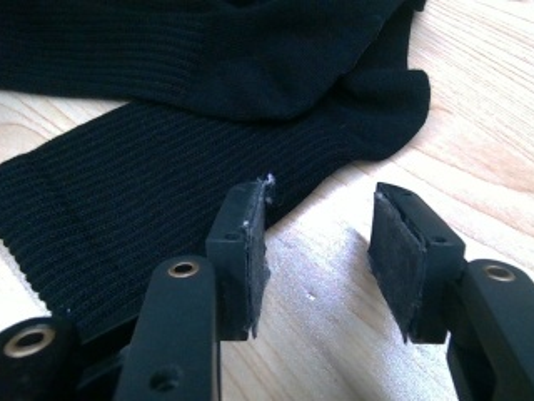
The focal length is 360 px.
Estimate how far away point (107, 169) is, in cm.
10.7
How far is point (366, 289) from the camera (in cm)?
10.4
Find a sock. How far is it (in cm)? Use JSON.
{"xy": [99, 204], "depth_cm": 10.0}
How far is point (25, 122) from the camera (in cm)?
13.3
